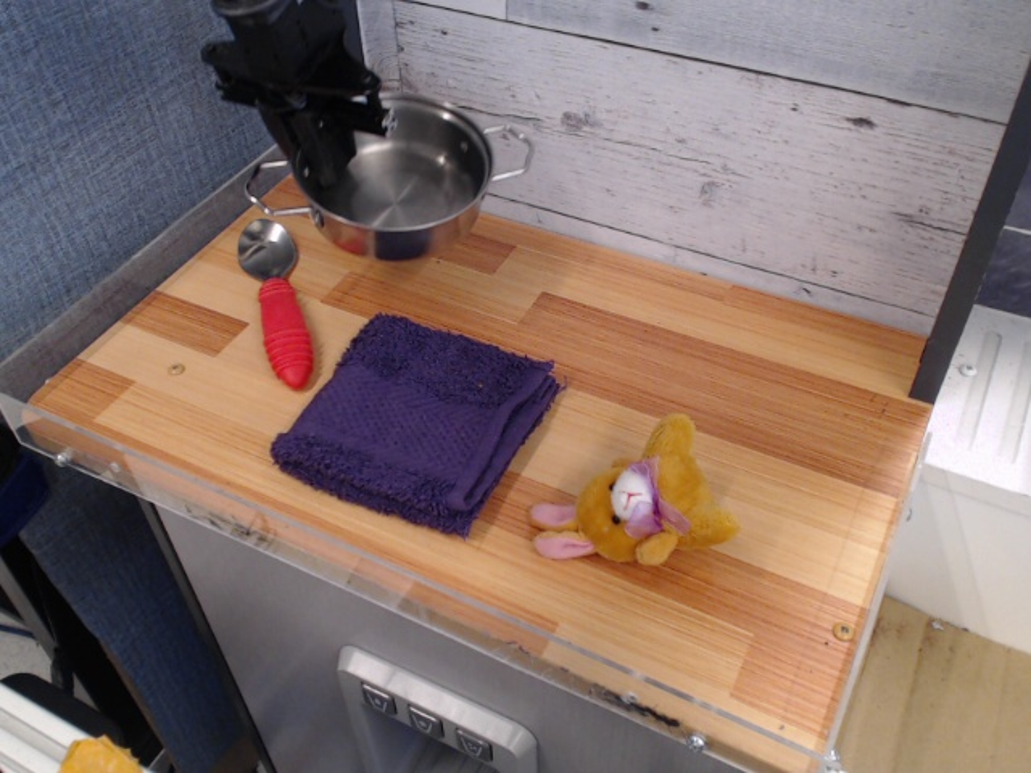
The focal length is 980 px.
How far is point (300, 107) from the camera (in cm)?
47.7
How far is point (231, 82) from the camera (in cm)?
49.3
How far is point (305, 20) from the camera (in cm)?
44.5
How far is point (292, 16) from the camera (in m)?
0.437
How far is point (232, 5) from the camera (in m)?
0.417
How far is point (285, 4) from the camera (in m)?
0.431
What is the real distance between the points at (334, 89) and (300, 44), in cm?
2.5
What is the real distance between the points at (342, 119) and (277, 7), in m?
0.061
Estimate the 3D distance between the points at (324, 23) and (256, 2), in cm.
4.7
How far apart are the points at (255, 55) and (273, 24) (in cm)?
2.6
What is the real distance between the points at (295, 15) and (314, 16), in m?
0.014
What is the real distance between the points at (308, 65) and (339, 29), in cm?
2.7
